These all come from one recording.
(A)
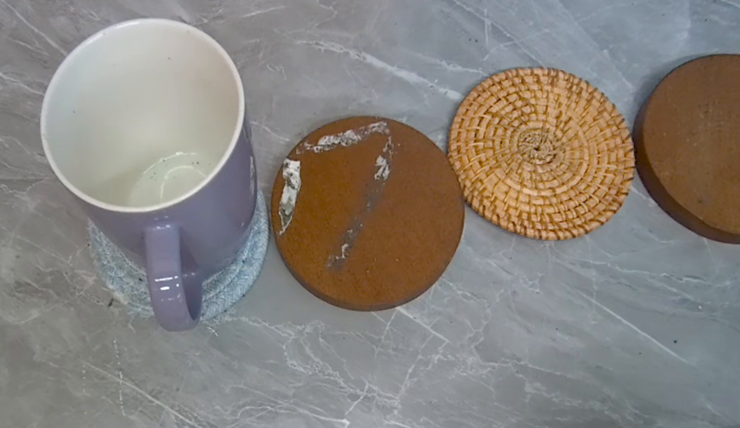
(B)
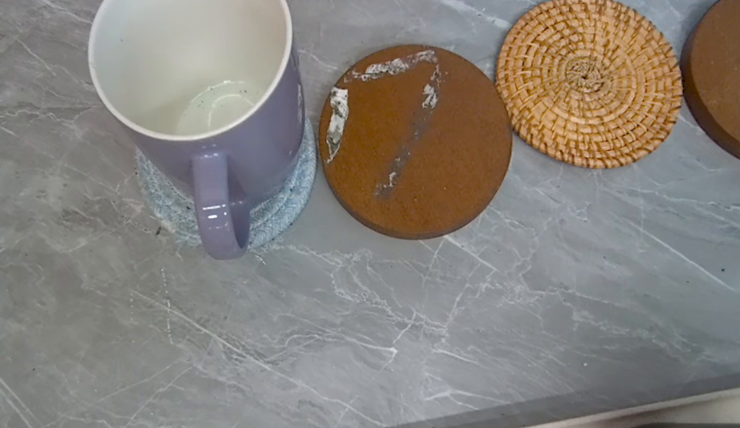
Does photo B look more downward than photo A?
Yes
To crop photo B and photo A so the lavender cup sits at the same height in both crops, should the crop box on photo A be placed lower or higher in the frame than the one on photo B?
Lower
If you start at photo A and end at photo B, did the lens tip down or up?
Down
